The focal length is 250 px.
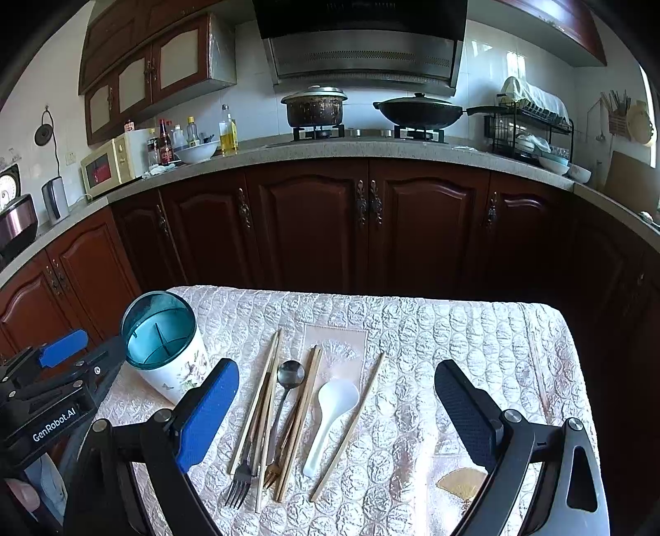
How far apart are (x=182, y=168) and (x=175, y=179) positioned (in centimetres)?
6.1

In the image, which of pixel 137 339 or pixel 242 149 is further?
pixel 242 149

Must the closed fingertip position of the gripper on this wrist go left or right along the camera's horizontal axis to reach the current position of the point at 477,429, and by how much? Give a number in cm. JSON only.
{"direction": "right", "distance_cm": 4.8}

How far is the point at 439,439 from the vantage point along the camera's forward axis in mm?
260

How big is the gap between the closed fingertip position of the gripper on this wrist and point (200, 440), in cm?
7.7

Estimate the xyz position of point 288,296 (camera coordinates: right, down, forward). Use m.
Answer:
(-0.077, 0.006, 0.436)

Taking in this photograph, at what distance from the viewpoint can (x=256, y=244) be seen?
90.1 cm

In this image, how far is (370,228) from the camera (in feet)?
2.68

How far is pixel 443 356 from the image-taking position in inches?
14.07

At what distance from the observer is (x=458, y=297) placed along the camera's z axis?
932 millimetres

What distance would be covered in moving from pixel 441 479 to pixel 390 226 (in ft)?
2.41

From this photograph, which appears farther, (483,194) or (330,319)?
(483,194)

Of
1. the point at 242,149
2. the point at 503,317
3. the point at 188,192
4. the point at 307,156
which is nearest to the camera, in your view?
the point at 503,317

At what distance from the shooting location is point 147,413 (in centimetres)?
28.9

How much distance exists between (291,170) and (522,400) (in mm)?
819

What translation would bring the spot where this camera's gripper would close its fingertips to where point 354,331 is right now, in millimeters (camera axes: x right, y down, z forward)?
(33, 25, 268)

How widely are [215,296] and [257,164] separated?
498mm

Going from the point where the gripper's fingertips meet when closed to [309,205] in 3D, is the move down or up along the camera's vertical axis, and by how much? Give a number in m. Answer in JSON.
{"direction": "up", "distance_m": 0.320}

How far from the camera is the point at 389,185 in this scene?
724 mm

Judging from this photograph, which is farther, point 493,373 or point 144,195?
point 144,195

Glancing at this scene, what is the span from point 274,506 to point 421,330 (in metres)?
0.33

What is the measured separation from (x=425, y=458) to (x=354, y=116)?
4.381ft

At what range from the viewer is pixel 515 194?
0.66 metres

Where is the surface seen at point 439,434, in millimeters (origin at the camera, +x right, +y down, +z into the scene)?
(136, 180, 266)

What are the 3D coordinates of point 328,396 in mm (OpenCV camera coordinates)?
(-6, 142, 329)

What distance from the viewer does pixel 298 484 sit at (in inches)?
9.07

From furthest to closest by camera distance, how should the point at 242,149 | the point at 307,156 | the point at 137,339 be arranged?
the point at 242,149 → the point at 307,156 → the point at 137,339
